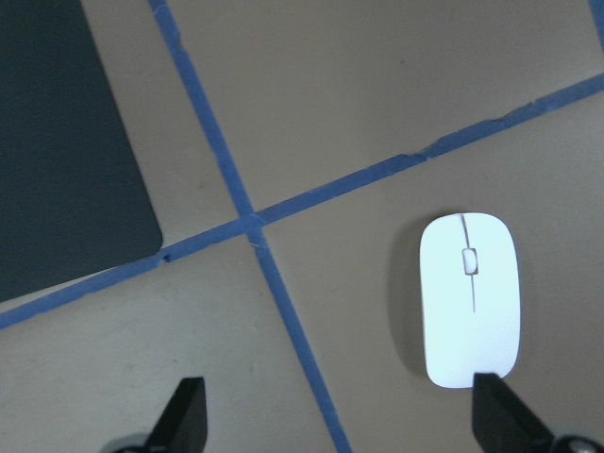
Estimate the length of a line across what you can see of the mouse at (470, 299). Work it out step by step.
True span ~ 5.7 cm
Opposite edges: (422, 303), (519, 297)
Span in pixels = sqrt((519 - 422)**2 + (303 - 297)**2) = 97 px
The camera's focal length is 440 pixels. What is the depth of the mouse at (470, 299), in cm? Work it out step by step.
Distance = focal length * true span / span in pixels = 440 * 5.7 / 97 = 25.9 cm
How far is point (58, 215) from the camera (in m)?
0.270
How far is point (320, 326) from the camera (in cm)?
28.3
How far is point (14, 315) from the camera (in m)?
0.281
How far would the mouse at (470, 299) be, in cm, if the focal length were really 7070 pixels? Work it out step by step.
Distance = focal length * true span / span in pixels = 7070 * 5.7 / 97 = 415.5 cm
